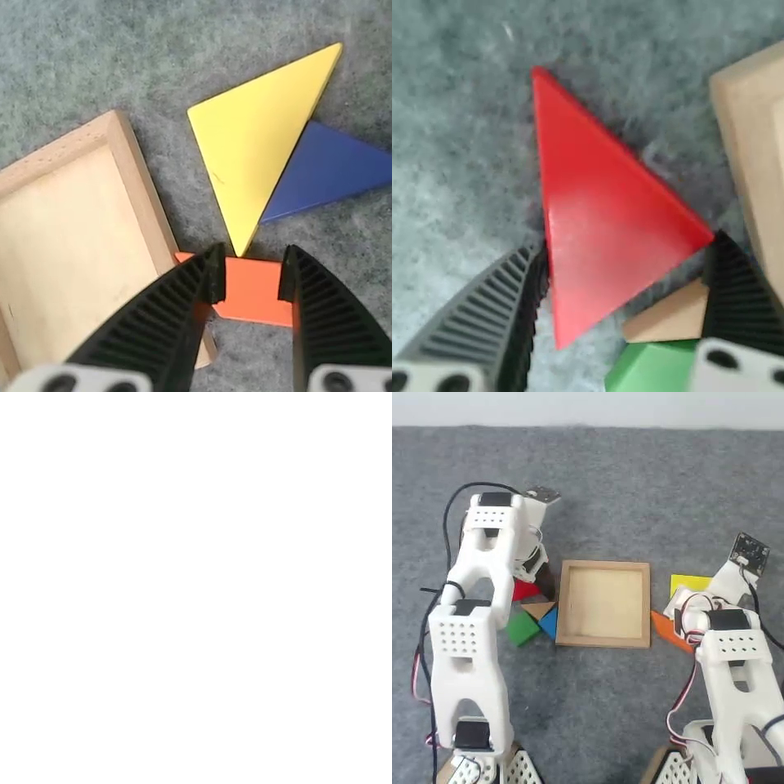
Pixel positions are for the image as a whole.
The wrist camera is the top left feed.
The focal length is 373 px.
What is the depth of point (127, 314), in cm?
9.2
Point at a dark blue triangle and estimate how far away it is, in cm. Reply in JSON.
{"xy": [335, 168], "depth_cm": 14.7}
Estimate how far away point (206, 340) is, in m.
0.169
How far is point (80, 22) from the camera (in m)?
0.185
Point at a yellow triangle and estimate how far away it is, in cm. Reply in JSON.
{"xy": [257, 139], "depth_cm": 15.6}
